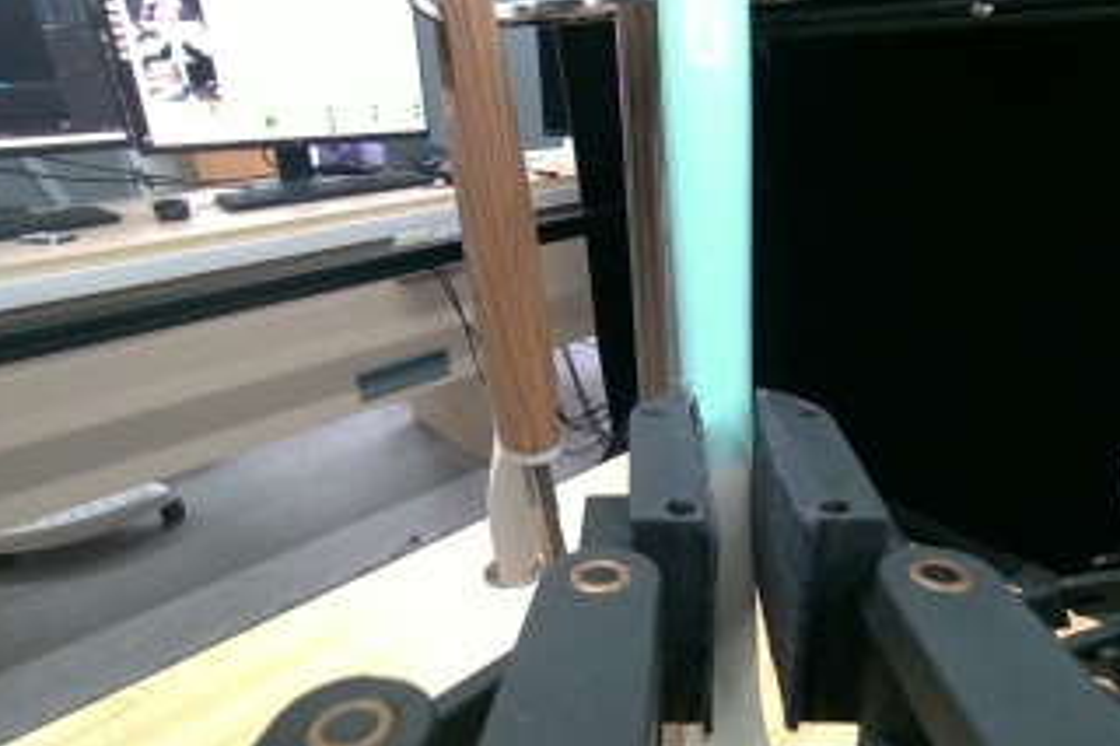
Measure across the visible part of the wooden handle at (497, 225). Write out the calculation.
True size ≈ 1.7 cm
Endpoints: (464, 230), (534, 220)
Apparent size = √((534 - 464)² + (230 - 220)²) = 71 px
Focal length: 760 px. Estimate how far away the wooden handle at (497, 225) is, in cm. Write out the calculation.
Distance from the camera = focal length × true size / apparent size = 760 × 1.7 / 71 = 18.2 cm
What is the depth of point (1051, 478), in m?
1.011
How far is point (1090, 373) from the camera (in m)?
0.936
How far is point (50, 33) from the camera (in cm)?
136.6
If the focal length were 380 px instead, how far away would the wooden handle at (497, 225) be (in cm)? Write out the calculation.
Distance from the camera = focal length × true size / apparent size = 380 × 1.7 / 71 = 9.1 cm
